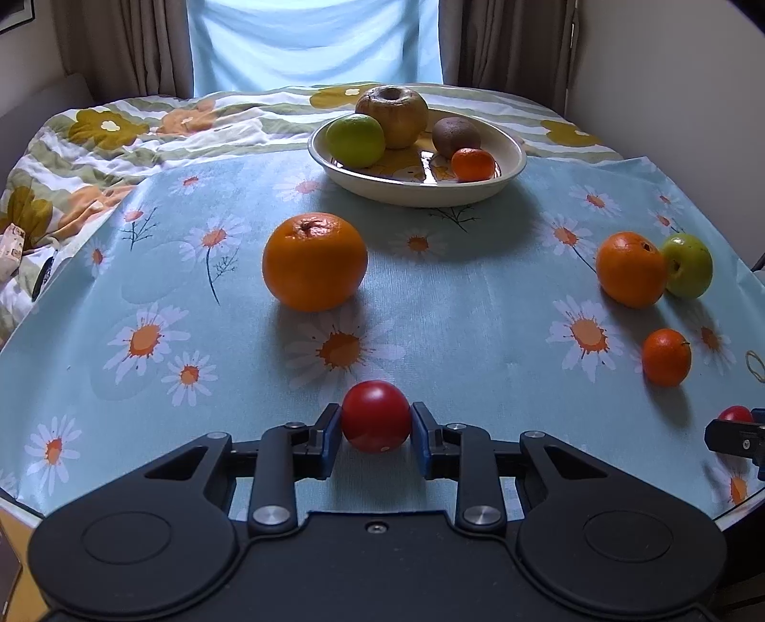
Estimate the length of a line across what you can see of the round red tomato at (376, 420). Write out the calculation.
True size ≈ 3.0 cm
Edge pixels: (376, 380), (376, 452)
Apparent size = 452 - 380 = 72 px
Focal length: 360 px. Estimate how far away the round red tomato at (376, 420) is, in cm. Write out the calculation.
Depth = focal length * true size / apparent size = 360 * 3.0 / 72 = 15.0 cm
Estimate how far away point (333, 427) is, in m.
0.126
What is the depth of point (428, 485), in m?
0.147
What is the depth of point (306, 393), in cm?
17.7
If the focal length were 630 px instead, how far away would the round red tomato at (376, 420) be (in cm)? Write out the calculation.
Depth = focal length * true size / apparent size = 630 * 3.0 / 72 = 26.2 cm
